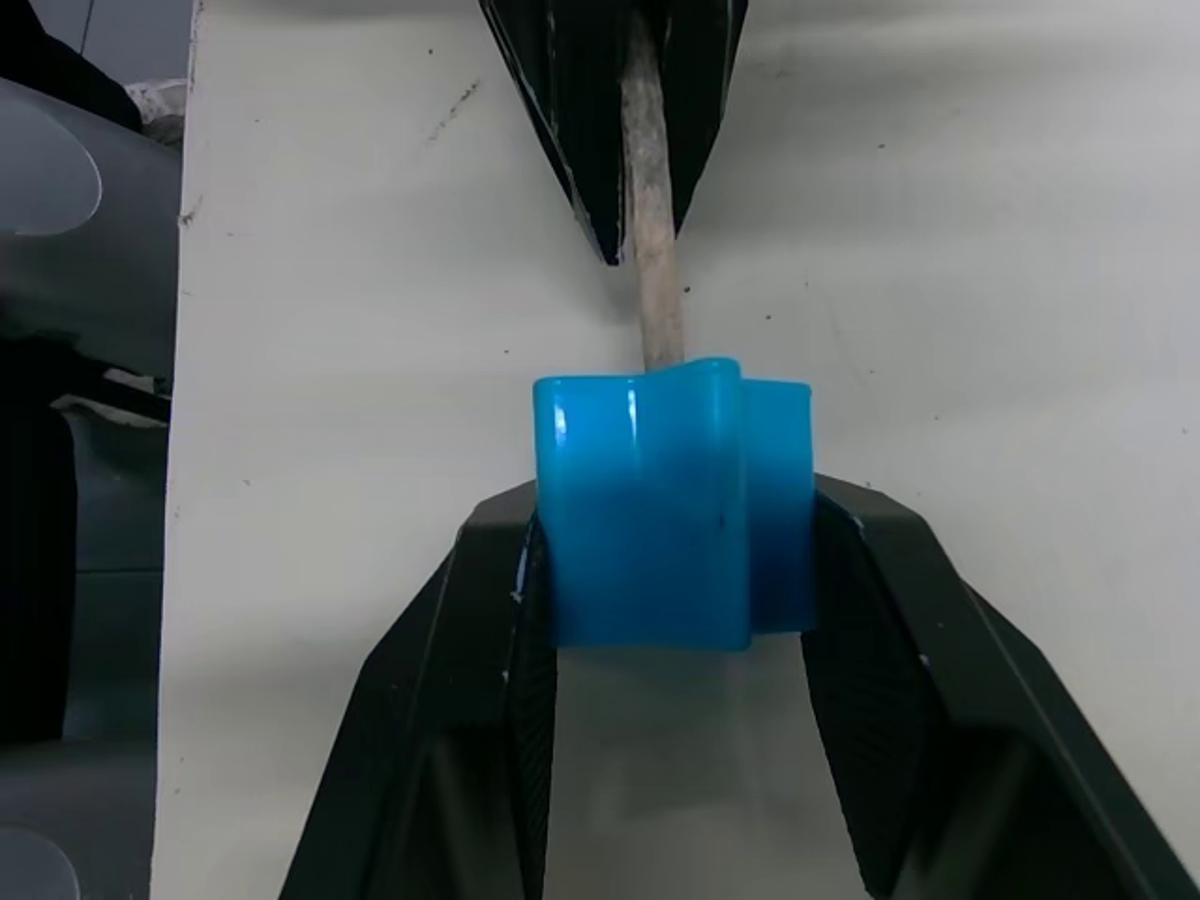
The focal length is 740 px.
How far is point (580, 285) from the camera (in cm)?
11.1
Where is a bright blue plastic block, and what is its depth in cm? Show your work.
Pixel: (672, 469)
Endpoints: (670, 370), (682, 645)
Size in pixels = √((682 - 670)² + (645 - 370)²) = 275 px
True size ≈ 2.9 cm
Depth = focal length × true size / size in pixels = 740 × 2.9 / 275 = 7.8 cm
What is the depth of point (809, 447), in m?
0.08
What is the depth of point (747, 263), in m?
0.11
